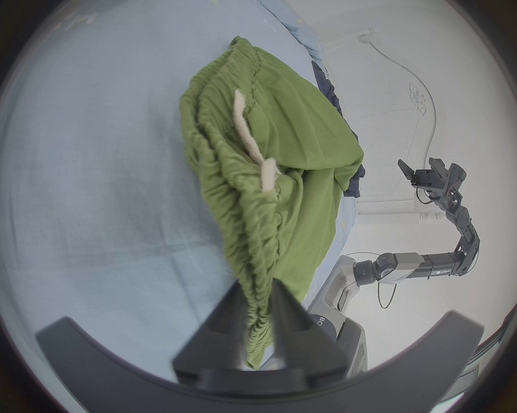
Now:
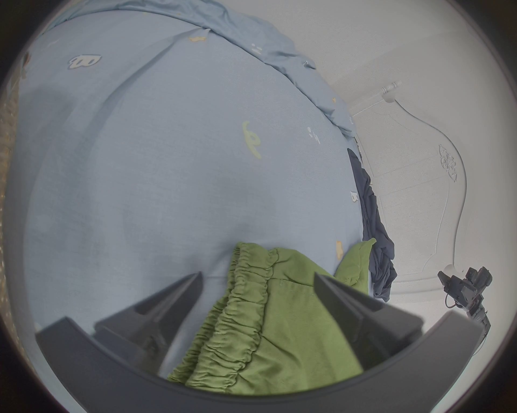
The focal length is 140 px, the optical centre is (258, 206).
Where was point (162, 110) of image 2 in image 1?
out of view
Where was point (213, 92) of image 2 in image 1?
out of view
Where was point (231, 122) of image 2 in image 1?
out of view
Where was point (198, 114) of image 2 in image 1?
out of view
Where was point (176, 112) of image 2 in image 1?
out of view
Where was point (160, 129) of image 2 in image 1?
out of view
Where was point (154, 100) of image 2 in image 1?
out of view
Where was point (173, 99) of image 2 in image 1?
out of view
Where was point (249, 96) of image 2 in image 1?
out of view
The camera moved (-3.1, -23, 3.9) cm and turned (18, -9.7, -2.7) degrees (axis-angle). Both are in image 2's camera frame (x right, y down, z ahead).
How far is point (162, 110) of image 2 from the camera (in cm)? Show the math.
Same point in image 1: out of view, so can't triangulate
Estimated depth ≈ 8.8 cm
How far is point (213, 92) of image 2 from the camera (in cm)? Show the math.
Same point in image 1: out of view, so can't triangulate
Estimated depth ≈ 12.8 cm
